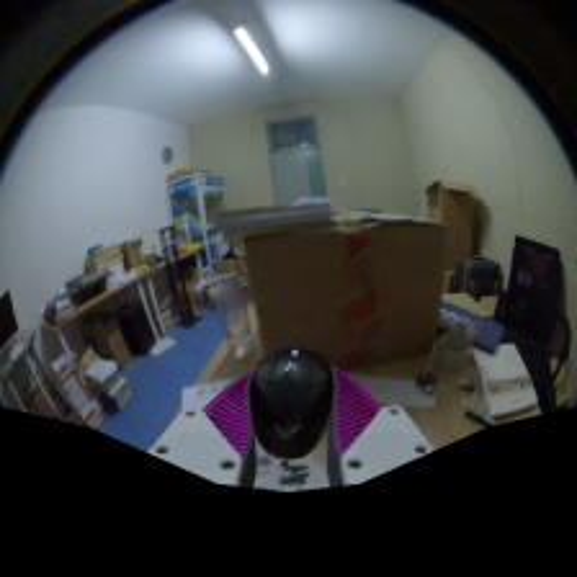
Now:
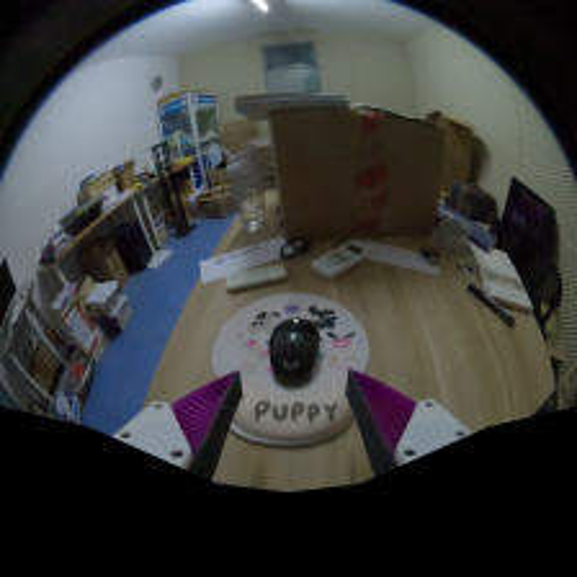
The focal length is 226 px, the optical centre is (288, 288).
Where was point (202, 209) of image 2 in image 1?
[207, 301]
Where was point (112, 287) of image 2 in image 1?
[112, 367]
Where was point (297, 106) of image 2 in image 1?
[273, 229]
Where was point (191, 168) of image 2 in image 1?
[199, 256]
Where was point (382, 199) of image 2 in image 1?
[373, 329]
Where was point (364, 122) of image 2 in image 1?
[349, 241]
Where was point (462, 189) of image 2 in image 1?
[466, 264]
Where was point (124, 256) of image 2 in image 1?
[127, 336]
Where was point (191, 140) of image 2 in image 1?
[199, 226]
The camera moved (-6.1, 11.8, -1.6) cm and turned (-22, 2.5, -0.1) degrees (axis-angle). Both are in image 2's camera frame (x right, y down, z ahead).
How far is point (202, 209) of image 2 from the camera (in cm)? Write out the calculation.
In image 1: (207, 301)
Lens distortion: too large to triangulate
Depth by eye: about 266.2 cm
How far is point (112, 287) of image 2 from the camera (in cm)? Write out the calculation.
In image 1: (112, 367)
Lens distortion: too large to triangulate
Depth by eye: about 123.4 cm
